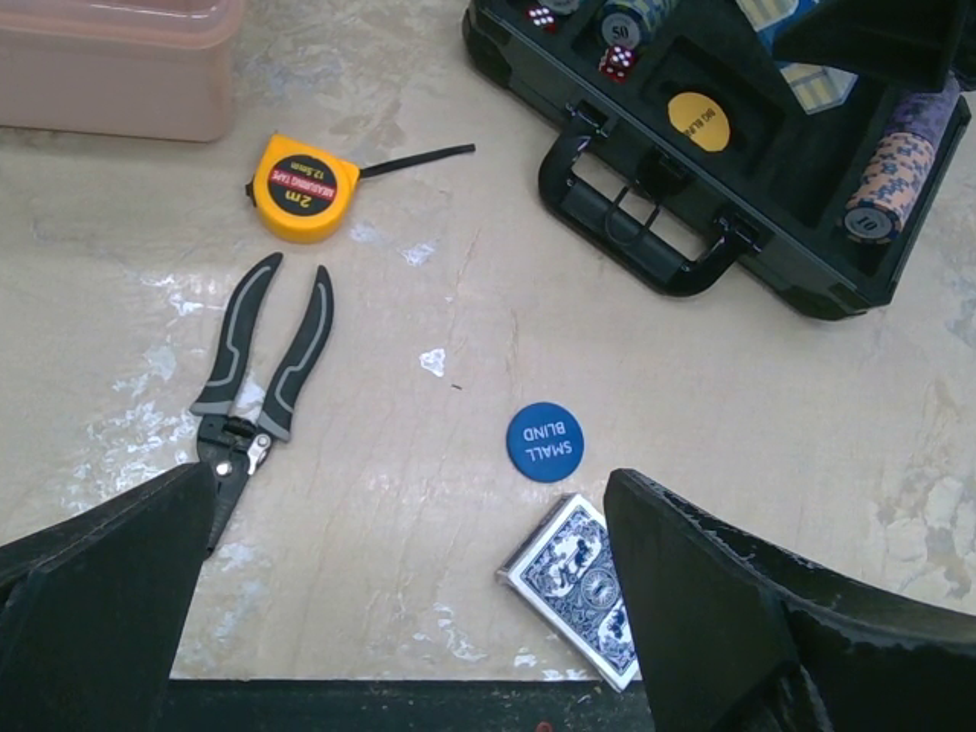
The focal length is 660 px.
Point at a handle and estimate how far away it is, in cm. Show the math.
Position in the image: (317, 319)
Edges: (271, 433), (330, 277)
Size in the image = sqrt((330 - 271)^2 + (433 - 277)^2) = 167 px
True size: about 9.7 cm
Distance from the camera = focal length * true size / size in the image = 660 * 9.7 / 167 = 38.3 cm
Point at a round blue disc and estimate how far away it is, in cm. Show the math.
Position in the image: (543, 438)
Edges: (517, 414), (574, 471)
Size in the image = sqrt((574 - 517)^2 + (471 - 414)^2) = 81 px
True size: about 4.9 cm
Distance from the camera = focal length * true size / size in the image = 660 * 4.9 / 81 = 39.9 cm
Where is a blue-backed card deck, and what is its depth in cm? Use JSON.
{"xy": [560, 572], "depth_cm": 37.0}
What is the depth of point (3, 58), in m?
0.31
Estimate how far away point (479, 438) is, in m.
0.40
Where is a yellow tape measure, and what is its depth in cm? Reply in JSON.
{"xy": [301, 189], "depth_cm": 38.6}
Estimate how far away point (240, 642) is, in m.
0.34
